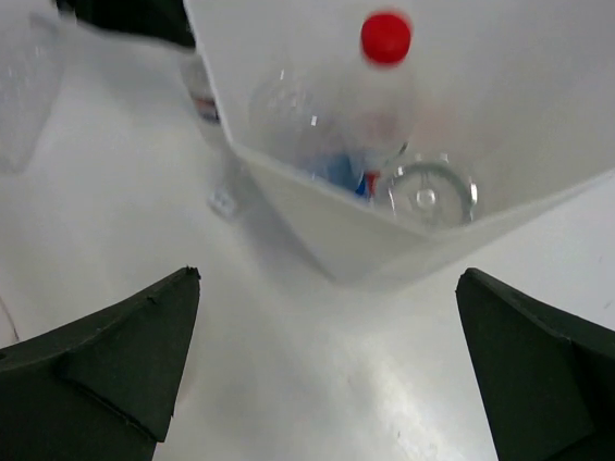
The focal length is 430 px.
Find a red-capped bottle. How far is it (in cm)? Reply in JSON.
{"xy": [385, 37], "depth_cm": 26.2}
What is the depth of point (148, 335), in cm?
10.9
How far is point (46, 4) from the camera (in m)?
0.564
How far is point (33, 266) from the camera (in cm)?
43.8
